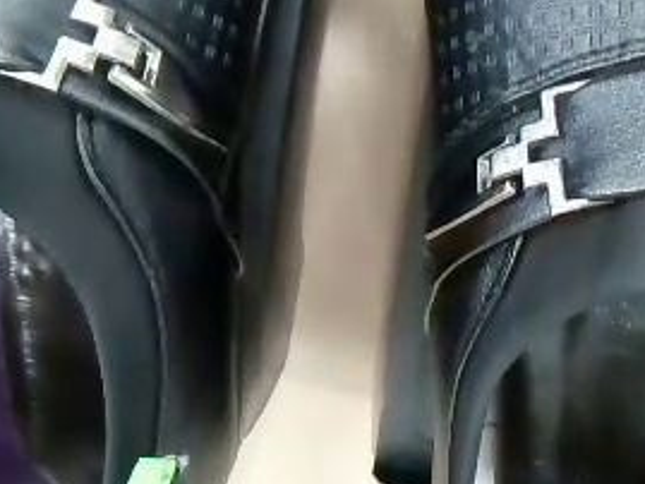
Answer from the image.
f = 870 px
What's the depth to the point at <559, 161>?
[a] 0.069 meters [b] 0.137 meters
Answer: [b]
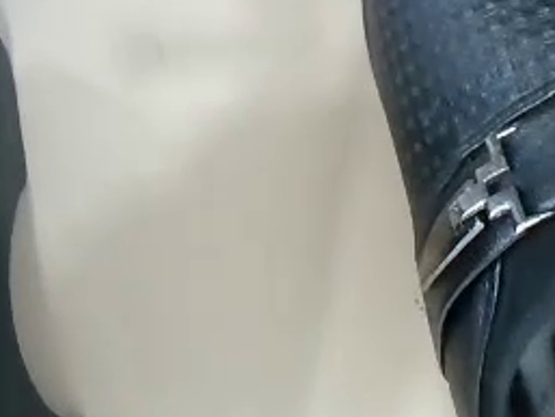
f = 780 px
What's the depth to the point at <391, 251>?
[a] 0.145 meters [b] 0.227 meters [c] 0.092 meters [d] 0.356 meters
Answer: [b]
